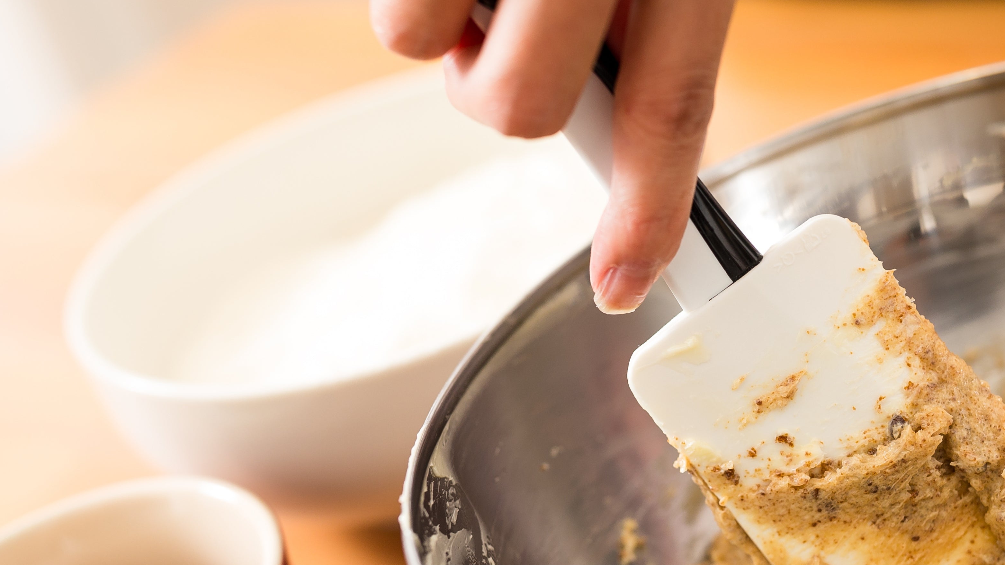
**From this vantage point, how far off is the white powder in bowl (cm)?**
43.9

**What's the camera's distance to the white silicone spatula (cm)?**
32.9

**Could you estimate how far the spot at (648, 468) is from the camera (cm)?**
38.2

**What's the camera's distance to the spot at (127, 555) (cm)?**
37.1

**What's the range from the camera to the spot at (325, 448) (cm)?**
37.4

**The spot at (603, 333) — depth (cm)?**
37.5

**In the actual world, the white silicone spatula near (801, 416) is how far from the spot at (648, 468) (cm)?**
6.4

